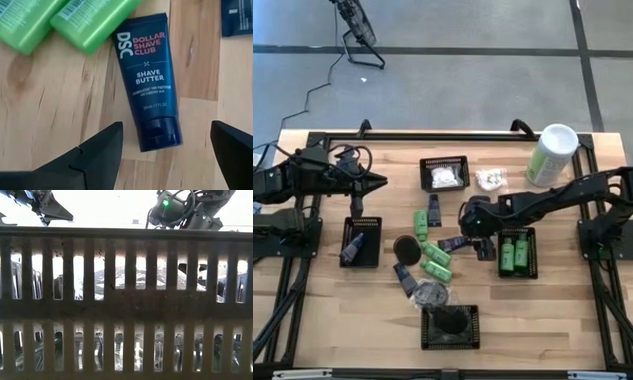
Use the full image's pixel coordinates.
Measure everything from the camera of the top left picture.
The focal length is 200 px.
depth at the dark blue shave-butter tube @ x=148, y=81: 0.129 m
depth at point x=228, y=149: 0.081 m
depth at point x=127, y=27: 0.151 m
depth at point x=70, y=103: 0.150 m
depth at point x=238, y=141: 0.074 m
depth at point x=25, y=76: 0.156 m
